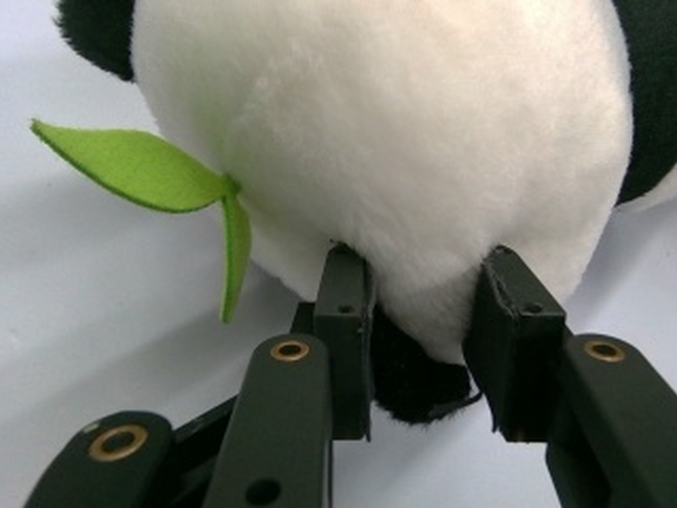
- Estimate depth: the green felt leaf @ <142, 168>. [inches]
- It's 3 in away.
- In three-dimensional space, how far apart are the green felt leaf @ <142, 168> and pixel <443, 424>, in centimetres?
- Just about 12 cm.
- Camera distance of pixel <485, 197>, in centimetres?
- It's roughly 9 cm from the lens.
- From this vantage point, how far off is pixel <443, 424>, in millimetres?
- Estimated at 148 mm.
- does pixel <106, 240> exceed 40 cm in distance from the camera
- no
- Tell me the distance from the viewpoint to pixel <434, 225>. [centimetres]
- About 9 cm.
